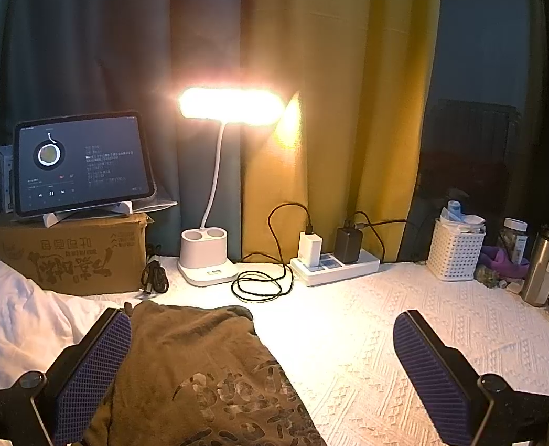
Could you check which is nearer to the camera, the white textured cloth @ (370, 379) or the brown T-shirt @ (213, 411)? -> brown T-shirt
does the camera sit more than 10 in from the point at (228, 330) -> yes
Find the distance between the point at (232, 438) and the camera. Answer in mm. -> 255
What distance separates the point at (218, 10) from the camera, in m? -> 0.432
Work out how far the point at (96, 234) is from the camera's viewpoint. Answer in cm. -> 44.2
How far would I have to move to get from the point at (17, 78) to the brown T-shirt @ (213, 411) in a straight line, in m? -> 0.653
